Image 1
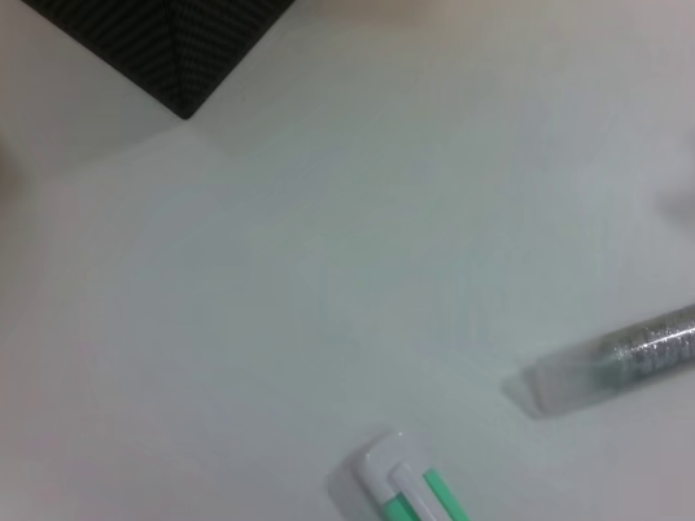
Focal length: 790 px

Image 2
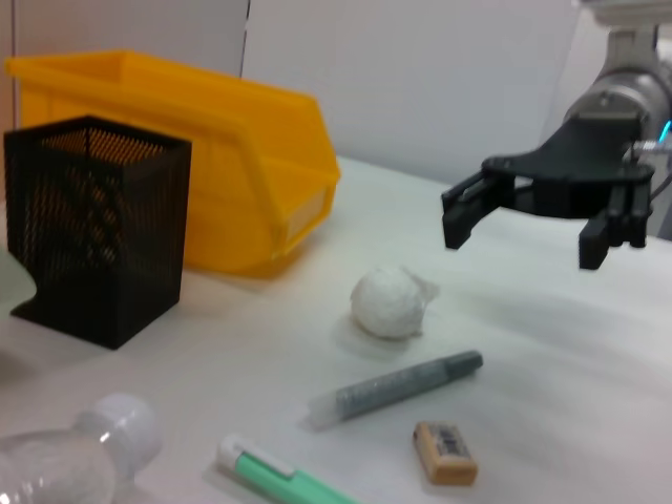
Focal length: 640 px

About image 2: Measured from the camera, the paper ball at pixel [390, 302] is 40.7 cm away.
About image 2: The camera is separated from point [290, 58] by 85.8 cm.
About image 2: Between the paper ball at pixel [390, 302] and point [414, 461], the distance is 11.3 cm.
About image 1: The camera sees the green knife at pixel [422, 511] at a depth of 19.8 cm.
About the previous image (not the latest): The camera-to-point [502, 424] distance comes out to 20.9 cm.
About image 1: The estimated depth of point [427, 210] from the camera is 22.4 cm.
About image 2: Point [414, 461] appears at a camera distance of 32.0 cm.
